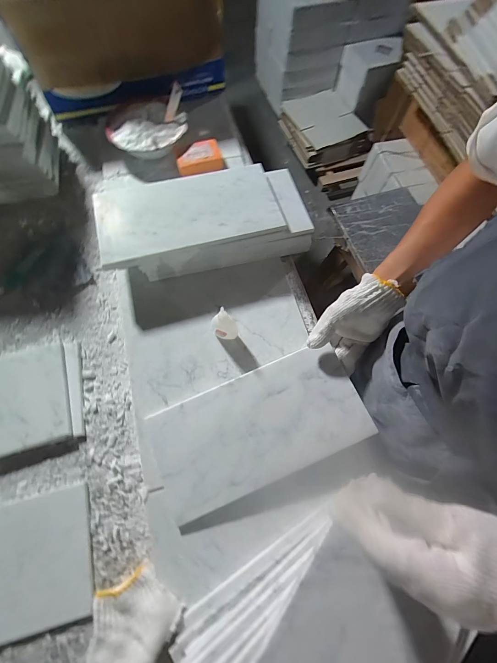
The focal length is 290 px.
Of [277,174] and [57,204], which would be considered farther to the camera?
[57,204]

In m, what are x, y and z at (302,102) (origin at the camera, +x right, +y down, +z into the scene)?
(0.311, -1.321, 1.673)

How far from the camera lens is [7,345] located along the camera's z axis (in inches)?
19.50

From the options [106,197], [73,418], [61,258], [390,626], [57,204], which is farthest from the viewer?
[57,204]

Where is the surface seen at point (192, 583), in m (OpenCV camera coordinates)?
(-0.071, 0.323, 0.372)

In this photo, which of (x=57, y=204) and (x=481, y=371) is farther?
(x=57, y=204)

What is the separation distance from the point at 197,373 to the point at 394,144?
4.204 feet

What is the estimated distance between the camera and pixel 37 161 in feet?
1.770

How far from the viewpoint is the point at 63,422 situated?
43.4cm

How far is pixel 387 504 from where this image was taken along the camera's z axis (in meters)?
0.231

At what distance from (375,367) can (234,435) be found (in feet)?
0.716

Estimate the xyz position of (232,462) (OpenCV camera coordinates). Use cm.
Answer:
(-2.2, 18.2, 40.2)

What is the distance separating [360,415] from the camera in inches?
16.15

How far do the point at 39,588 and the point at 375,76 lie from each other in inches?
85.50

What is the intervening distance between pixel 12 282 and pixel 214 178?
41.9cm

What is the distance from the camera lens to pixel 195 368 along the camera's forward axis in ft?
1.554

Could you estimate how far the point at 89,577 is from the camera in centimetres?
37.8

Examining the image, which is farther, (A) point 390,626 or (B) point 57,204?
(B) point 57,204

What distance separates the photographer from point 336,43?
4.979 ft

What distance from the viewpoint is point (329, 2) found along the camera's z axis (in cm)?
154.3

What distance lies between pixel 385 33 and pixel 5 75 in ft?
6.511

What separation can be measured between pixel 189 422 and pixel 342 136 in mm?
1757

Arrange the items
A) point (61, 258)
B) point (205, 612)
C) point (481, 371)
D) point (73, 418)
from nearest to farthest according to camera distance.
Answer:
1. point (481, 371)
2. point (205, 612)
3. point (73, 418)
4. point (61, 258)
